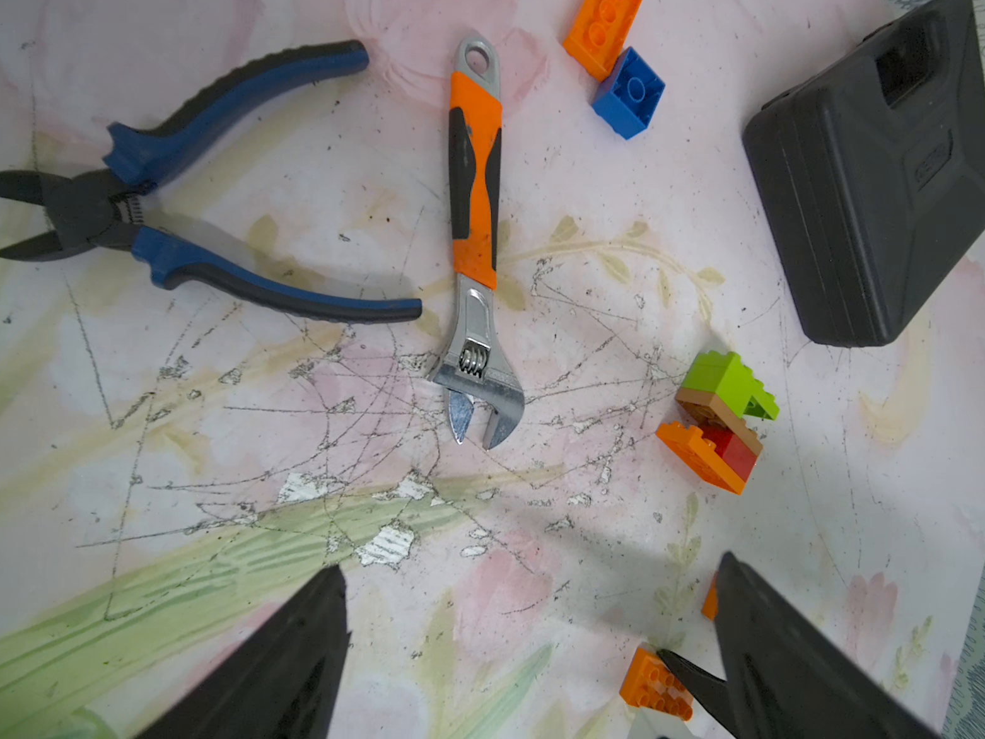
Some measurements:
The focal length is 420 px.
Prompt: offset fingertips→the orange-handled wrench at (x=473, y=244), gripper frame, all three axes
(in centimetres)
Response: 3.1 centimeters to the left, 3.4 centimeters up, 15.8 centimeters forward

